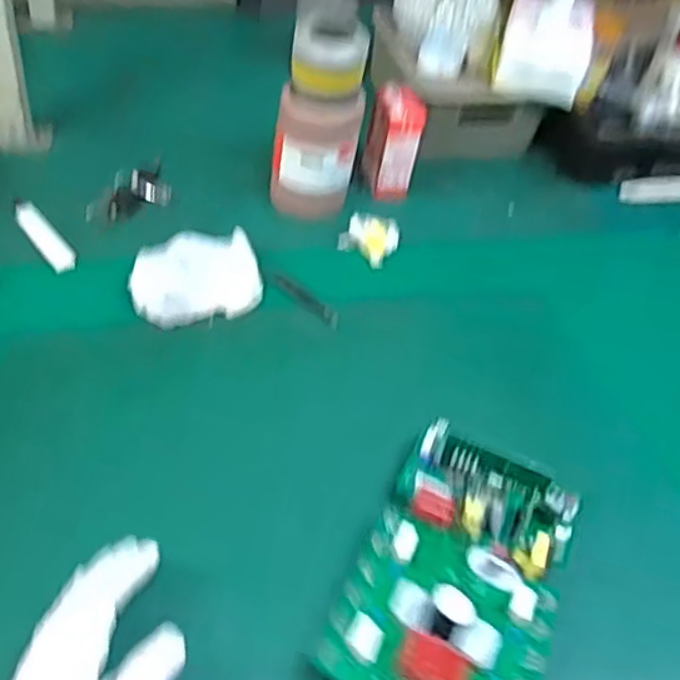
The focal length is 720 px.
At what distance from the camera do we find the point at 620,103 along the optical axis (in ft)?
3.52

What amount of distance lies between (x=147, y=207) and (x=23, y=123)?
0.20 m

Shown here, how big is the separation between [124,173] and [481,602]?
584 mm

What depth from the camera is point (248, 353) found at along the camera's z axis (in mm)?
676

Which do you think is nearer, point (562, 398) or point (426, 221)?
point (562, 398)

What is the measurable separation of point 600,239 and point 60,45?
2.680 ft

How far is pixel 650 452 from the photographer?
70.6 centimetres

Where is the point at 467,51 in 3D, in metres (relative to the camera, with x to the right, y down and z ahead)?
(0.148, -0.350, 0.894)

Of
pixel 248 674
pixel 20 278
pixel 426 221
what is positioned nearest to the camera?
pixel 248 674

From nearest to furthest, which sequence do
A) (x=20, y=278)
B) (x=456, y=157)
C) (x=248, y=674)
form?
(x=248, y=674)
(x=20, y=278)
(x=456, y=157)

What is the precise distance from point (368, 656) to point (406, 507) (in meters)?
0.12

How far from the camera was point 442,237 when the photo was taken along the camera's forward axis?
2.686ft

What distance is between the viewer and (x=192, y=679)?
480mm

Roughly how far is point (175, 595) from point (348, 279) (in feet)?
1.18

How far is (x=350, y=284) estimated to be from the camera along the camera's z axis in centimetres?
74.0

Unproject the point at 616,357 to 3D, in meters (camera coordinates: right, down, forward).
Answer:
(0.269, 0.015, 0.792)

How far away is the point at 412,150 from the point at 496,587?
19.04 inches

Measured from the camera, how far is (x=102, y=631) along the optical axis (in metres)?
0.42

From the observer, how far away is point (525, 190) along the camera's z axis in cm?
90.6

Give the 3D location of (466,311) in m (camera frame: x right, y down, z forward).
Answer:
(0.119, -0.031, 0.748)

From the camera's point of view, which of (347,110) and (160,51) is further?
(160,51)

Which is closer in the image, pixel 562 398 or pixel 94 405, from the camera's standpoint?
pixel 94 405

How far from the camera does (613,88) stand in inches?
42.25
